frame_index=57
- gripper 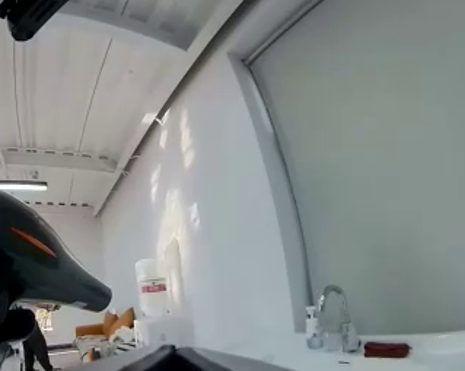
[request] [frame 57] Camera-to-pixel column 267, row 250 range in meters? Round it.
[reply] 1.1 metres.
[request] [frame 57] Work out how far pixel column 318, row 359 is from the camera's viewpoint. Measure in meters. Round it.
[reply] 0.7 metres.
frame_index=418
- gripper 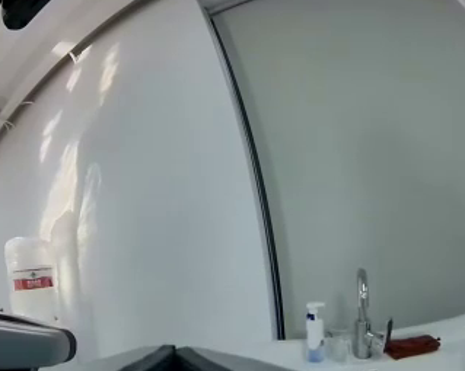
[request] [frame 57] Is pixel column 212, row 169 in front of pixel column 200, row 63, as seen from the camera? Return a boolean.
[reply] True
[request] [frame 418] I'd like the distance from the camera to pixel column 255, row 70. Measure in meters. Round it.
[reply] 1.1 metres.
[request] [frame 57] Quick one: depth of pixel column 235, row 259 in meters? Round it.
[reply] 1.3 metres.
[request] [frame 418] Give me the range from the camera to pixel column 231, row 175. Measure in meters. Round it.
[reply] 0.8 metres.
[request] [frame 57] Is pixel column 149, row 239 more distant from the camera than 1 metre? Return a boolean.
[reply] True
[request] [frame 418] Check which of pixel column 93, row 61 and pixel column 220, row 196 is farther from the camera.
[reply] Pixel column 93, row 61.
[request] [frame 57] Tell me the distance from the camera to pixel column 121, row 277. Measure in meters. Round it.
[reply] 2.7 metres.
